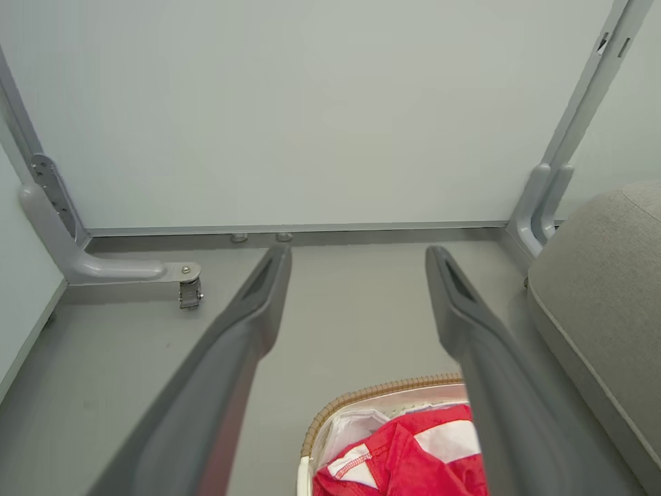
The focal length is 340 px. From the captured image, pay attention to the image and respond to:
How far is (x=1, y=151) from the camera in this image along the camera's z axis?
0.464m

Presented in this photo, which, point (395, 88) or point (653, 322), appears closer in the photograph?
point (653, 322)

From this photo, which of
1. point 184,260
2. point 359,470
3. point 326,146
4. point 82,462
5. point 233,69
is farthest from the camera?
point 184,260

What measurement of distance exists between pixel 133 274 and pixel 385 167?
1.720 feet

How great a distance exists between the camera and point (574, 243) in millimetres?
506

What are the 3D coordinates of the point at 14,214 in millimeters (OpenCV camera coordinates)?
(-454, -48, 486)

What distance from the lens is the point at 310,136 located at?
0.639 m

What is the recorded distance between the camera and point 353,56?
56.3 cm

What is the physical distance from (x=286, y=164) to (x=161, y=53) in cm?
26.2

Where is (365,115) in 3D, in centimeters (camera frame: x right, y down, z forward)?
(6.6, -24.6, 62.7)

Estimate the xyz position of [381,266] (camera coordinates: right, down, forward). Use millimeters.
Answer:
(124, 45, 805)

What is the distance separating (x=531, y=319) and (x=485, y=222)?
0.259m

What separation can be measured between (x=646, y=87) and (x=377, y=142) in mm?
580

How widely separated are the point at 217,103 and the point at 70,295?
1.597 ft

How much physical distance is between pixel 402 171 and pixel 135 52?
50.6cm

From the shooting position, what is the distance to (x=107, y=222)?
705mm

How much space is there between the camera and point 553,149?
2.352ft

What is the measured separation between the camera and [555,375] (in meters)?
0.570

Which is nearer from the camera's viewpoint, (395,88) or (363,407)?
(363,407)

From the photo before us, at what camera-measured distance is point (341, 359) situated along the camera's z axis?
1.981 feet

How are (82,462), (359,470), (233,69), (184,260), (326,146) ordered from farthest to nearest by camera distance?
(184,260)
(326,146)
(233,69)
(82,462)
(359,470)

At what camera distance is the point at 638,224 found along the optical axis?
423 millimetres
